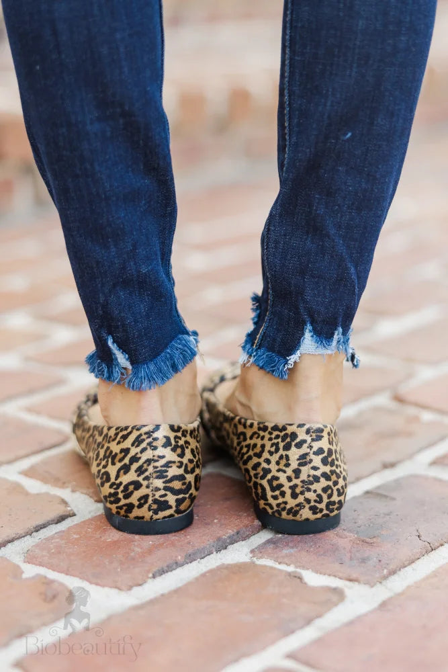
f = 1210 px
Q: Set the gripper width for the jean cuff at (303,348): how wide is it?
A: 3.4 inches.
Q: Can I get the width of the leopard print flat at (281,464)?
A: 3.0 inches.
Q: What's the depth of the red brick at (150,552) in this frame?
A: 36.3 inches.
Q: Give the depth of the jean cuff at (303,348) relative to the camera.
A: 36.3 inches.
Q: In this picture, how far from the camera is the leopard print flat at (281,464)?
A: 36.8 inches.
